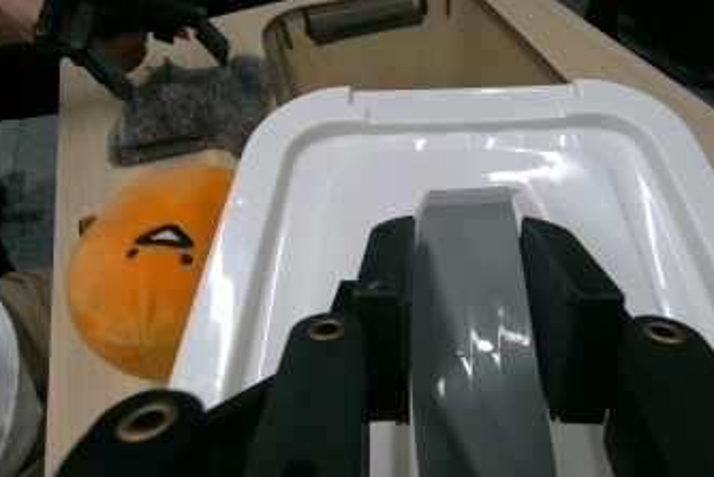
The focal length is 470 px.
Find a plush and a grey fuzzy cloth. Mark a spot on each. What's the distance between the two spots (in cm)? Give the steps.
Plush: pixel (142, 247), depth ~ 23.6 cm
Grey fuzzy cloth: pixel (195, 108), depth ~ 42.5 cm
Gap in the image plane ~ 13.3 cm
Depth gap = 42.5 - 23.6 = 18.9 cm
Total distance = sqrt(gap in the image plane**2 + depth gap**2) = sqrt(13.3**2 + 18.9**2) = 23.1 cm
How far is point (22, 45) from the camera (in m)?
0.443
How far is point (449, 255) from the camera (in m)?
0.091
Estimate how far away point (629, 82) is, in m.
0.495
